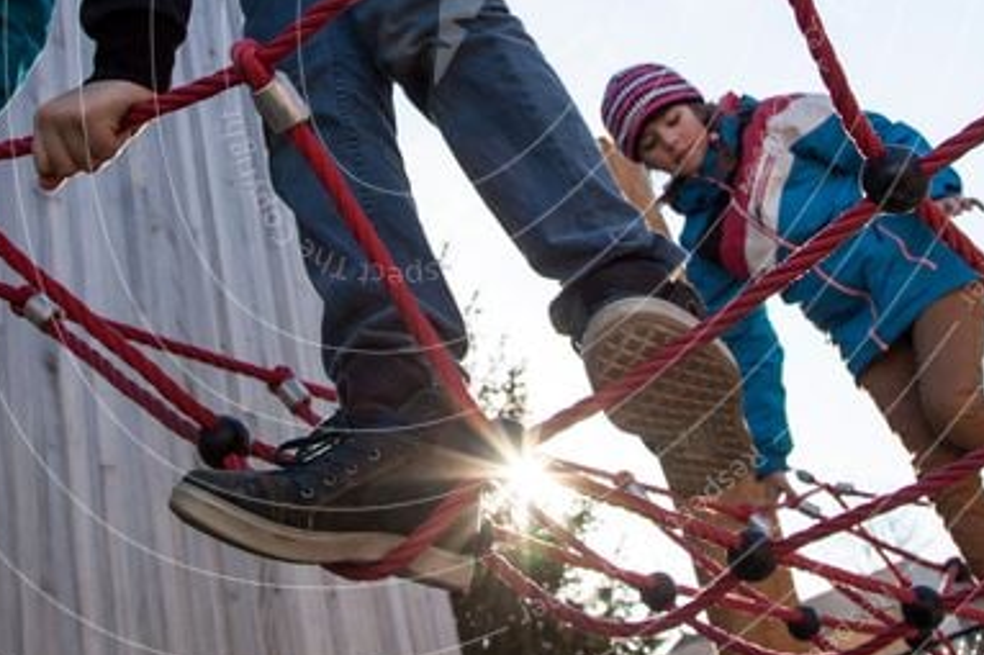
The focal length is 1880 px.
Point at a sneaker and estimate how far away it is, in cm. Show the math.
Pixel: (345, 502)
Edge pixels: (168, 499), (476, 504)
Span in pixels = √((476 − 168)² + (504 − 499)²) = 308 px
Real span ≈ 25.0 cm
Depth = focal length × real span ÷ span in pixels = 1880 × 25.0 ÷ 308 = 152.6 cm
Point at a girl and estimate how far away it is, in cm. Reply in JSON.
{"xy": [867, 312], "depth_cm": 244.9}
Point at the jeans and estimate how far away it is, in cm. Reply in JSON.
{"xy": [438, 75], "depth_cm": 160.2}
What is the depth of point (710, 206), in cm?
262.8
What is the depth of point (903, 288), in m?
2.37
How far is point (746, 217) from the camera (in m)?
2.58
